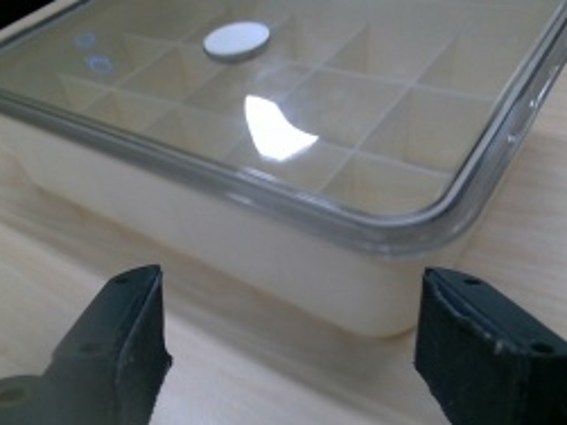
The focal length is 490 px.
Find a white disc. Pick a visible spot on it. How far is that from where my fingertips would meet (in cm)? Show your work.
Where the fingertips would meet: at (286, 299), depth ≈ 11.2 cm
White disc: at (236, 39), depth ≈ 25.4 cm
Forward = object depth − fingertip depth = 25.4 − 11.2 = 14.2 cm
Right of the fingertips ≈ -1.5 cm
Down from the fingertips ≈ -12.6 cm
Distance = √(forward² + right² + down²) = √(14.2² + (-1.5)² + (-12.6)²) = 19.0 cm
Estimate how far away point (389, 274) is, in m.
0.17
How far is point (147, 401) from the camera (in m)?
0.09
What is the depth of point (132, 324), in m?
0.08
